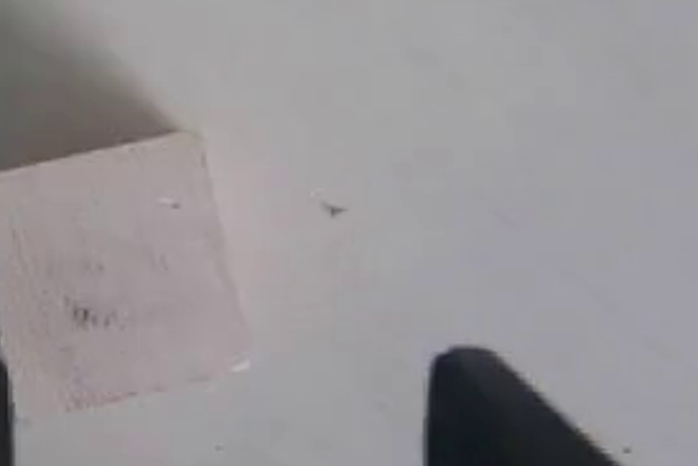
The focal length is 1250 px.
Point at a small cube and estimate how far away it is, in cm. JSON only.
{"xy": [103, 243], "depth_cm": 20.1}
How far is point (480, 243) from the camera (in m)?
0.245
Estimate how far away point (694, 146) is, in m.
0.248
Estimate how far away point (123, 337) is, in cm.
20.0
